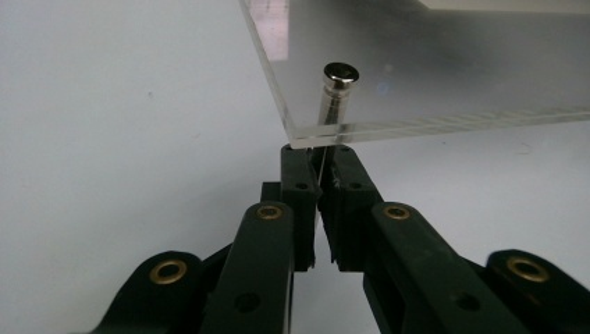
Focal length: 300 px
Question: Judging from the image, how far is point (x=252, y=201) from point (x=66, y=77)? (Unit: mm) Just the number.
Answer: 114

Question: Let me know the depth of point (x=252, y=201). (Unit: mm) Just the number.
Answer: 137

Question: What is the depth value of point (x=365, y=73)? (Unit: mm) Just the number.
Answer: 190

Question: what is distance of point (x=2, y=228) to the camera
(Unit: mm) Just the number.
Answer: 113

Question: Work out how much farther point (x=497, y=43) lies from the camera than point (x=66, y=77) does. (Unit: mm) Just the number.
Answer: 90

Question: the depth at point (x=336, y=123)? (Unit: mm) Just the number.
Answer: 87

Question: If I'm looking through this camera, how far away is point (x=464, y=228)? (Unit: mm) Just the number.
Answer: 151

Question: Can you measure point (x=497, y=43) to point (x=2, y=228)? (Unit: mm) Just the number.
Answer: 325

